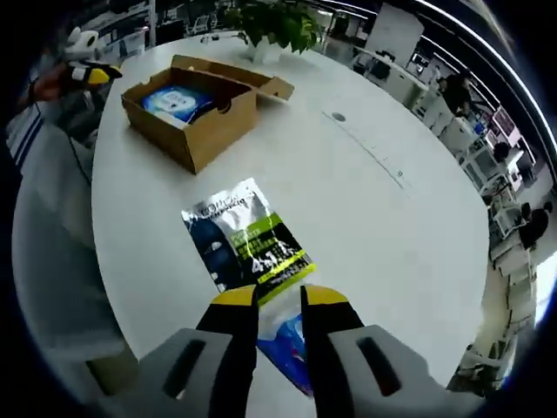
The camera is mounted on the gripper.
the spot at pixel <133, 121> depth value: 29 cm
deeper object, the spot at pixel <244, 232> vs the spot at pixel <280, 101>: the spot at pixel <280, 101>
the spot at pixel <219, 286> distance from viewpoint: 20 cm
the spot at pixel <216, 279> z-depth: 20 cm
